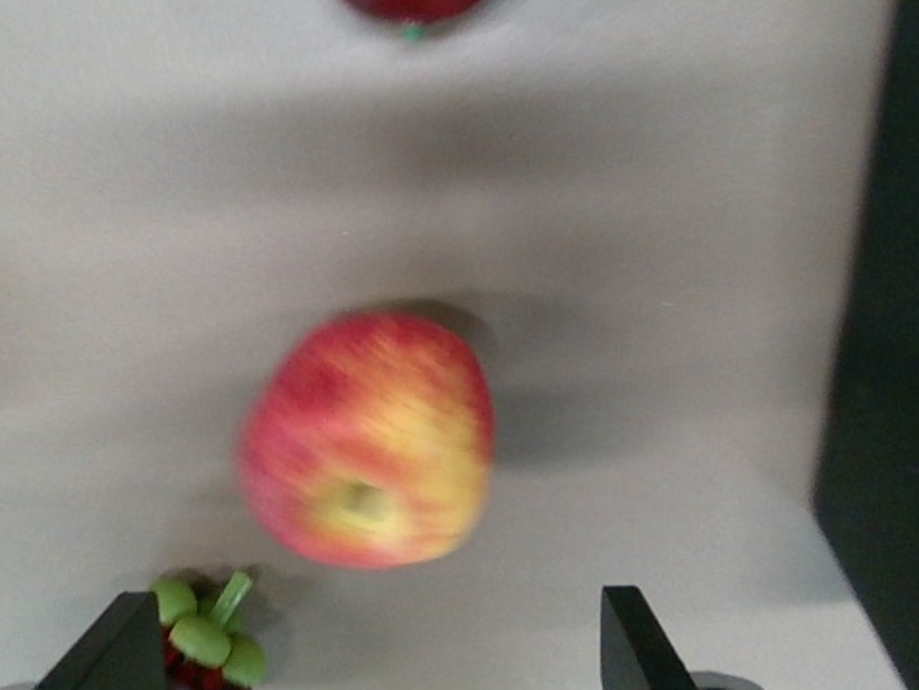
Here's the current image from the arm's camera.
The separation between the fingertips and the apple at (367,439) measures 1.7 in.
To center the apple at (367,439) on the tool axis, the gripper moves 0.3 in to the left and 1.2 in up.
